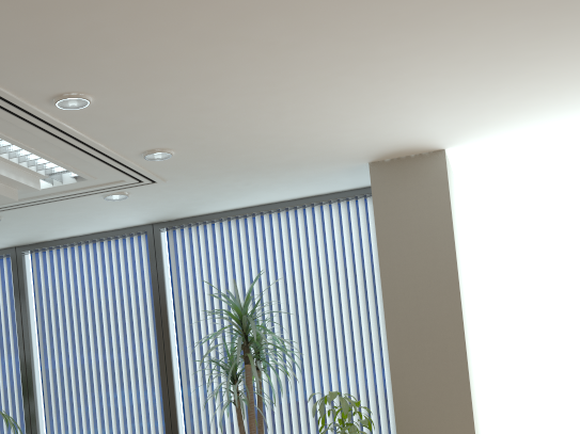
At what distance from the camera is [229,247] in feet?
29.6

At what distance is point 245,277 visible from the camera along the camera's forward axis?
8972 millimetres

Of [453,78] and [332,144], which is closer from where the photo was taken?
[453,78]

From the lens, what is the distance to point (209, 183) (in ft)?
26.0

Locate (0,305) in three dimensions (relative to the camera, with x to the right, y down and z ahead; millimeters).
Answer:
(-3000, 895, 9571)

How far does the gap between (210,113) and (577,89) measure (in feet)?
7.98

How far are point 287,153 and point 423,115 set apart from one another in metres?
1.08

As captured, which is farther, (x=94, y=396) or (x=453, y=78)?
(x=94, y=396)

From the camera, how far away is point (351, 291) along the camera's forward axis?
868cm

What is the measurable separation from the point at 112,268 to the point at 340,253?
2306 millimetres

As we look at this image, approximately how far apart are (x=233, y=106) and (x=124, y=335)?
3832 mm

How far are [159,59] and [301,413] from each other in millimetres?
4384

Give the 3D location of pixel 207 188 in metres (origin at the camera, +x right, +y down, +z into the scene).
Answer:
(-0.69, -0.24, 8.06)

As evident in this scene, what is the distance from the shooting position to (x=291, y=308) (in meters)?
8.80

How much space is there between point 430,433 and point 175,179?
9.39 ft

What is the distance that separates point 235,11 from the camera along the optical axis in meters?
4.74

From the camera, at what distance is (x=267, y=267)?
29.4ft

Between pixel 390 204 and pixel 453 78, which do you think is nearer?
pixel 453 78

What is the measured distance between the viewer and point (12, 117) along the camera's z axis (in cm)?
574

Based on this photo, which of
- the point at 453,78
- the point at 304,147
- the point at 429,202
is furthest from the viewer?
the point at 429,202

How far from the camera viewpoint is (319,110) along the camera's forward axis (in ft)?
21.0

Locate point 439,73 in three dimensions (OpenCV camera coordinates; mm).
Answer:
(884, -841, 5975)

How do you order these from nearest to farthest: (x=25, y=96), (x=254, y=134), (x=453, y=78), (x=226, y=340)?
1. (x=25, y=96)
2. (x=453, y=78)
3. (x=254, y=134)
4. (x=226, y=340)
